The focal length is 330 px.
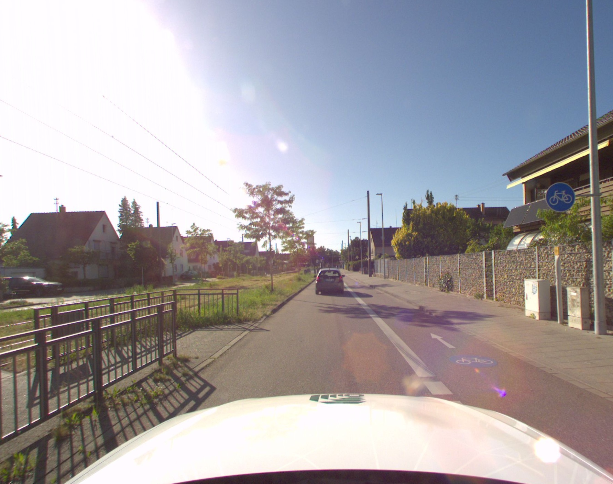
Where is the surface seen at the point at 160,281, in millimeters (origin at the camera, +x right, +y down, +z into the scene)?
(-19329, 5316, 46138)

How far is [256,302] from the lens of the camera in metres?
13.4

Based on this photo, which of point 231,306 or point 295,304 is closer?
point 231,306

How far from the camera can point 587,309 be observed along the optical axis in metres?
6.77

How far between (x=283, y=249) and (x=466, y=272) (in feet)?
65.9

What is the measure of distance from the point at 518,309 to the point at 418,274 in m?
12.0

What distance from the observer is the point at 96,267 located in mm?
42243

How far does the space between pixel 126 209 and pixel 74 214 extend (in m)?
5.61

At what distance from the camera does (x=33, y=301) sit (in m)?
25.8

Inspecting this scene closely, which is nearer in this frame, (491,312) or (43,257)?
(491,312)

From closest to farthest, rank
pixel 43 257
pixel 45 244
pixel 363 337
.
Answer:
pixel 363 337 → pixel 43 257 → pixel 45 244

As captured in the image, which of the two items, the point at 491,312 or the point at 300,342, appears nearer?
the point at 300,342

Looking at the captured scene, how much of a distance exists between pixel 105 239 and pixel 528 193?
45.9 metres

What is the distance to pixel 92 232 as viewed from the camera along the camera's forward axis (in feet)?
139

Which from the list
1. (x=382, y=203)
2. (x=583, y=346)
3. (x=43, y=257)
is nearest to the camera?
(x=583, y=346)

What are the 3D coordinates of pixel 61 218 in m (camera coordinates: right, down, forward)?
(-29.68, -2.60, 43.62)

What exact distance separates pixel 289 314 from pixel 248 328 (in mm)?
2690

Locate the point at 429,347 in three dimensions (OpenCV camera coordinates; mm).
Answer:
(2434, 2033, 6209)

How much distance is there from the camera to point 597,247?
631 cm

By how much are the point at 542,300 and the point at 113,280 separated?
39623 millimetres

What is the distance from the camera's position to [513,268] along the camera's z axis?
10204 millimetres

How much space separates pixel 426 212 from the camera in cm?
3073

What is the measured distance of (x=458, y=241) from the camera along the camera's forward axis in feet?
104
